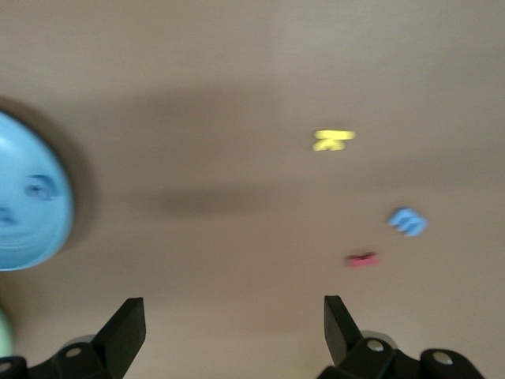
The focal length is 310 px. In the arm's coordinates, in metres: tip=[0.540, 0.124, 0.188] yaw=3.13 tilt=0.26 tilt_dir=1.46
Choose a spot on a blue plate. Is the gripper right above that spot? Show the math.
Blue plate: at (35, 189)
Spot straight below the gripper: (246, 180)
Offset right in the picture: about -0.240 m
Offset up in the picture: about -0.006 m
Picture right, in the arm's axes = (cos(yaw), sin(yaw)) = (cos(3.13), sin(3.13)) = (-1.000, 0.012)
Picture up, in the arm's axes = (-sin(yaw), cos(yaw)) = (-0.012, -1.000)
Move = offset right * picture right + offset up * picture up = -0.240 * (-1.000, 0.012) + (-0.006) * (-0.012, -1.000) = (0.240, 0.003) m
Goal = tip + move = (0.540, 0.124) + (0.240, 0.003) = (0.780, 0.127) m
Distance to move = sqrt(0.240^2 + 0.003^2) = 0.240 m
Lined up (within 0.02 m)? 0.240 >= 0.02, so no
